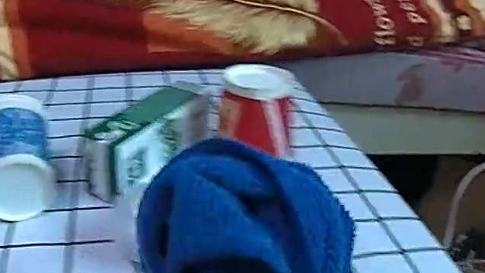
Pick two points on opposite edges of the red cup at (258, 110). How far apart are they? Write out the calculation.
True size ≈ 5.5 cm
Edges: (220, 108), (291, 112)
Size in pixels = sqrt((291 - 220)^2 + (112 - 108)^2) = 71 px
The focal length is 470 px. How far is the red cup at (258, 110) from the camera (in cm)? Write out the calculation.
Distance from the camera = focal length * true size / size in pixels = 470 * 5.5 / 71 = 36.4 cm
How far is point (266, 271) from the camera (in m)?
0.09
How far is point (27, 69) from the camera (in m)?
0.53
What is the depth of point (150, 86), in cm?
52.6
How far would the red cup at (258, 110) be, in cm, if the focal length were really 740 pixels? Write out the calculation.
Distance from the camera = focal length * true size / size in pixels = 740 * 5.5 / 71 = 57.3 cm
